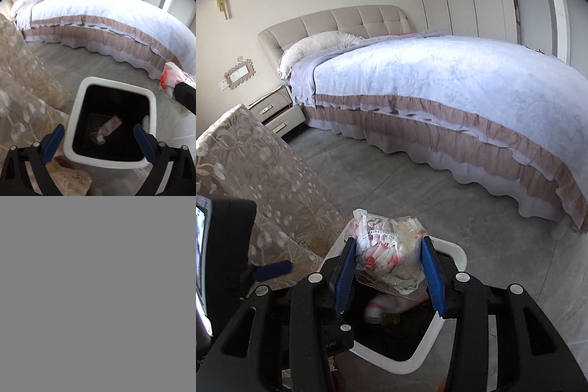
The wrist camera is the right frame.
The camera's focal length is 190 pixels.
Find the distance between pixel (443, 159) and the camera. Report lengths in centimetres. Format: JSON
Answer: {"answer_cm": 67.0}
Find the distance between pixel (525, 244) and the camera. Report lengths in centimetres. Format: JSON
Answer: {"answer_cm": 47.7}
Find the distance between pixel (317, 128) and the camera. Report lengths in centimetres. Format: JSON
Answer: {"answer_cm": 128.3}
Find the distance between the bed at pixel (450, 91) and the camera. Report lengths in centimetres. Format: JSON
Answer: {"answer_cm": 43.9}
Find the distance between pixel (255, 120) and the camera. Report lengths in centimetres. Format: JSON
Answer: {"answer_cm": 25.2}
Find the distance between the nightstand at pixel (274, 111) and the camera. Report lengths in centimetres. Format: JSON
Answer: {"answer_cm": 109.8}
